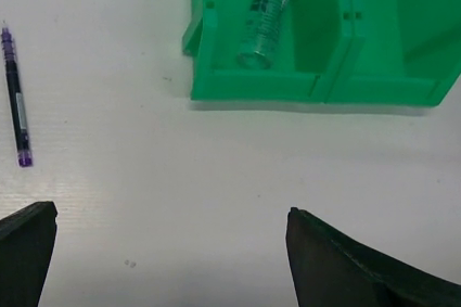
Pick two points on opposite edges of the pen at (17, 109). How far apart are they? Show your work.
Real size: about 11.8 cm
Opposite edges: (5, 26), (26, 167)
Apparent size = sqrt((26 - 5)^2 + (167 - 26)^2) = 143 px
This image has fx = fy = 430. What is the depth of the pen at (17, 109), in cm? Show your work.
Depth = focal length * real size / apparent size = 430 * 11.8 / 143 = 35.5 cm
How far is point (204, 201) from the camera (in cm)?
36.2
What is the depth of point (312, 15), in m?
0.370
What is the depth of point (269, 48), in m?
0.368
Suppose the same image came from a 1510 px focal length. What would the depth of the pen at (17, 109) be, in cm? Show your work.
Depth = focal length * real size / apparent size = 1510 * 11.8 / 143 = 124.6 cm
